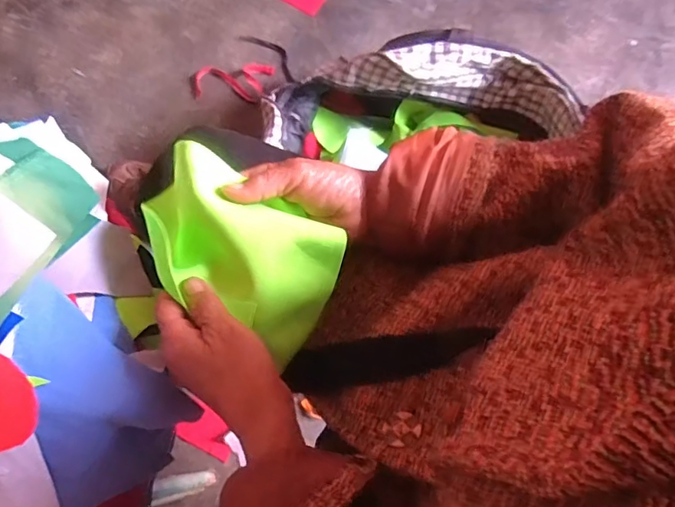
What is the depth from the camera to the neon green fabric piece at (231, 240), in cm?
38.2
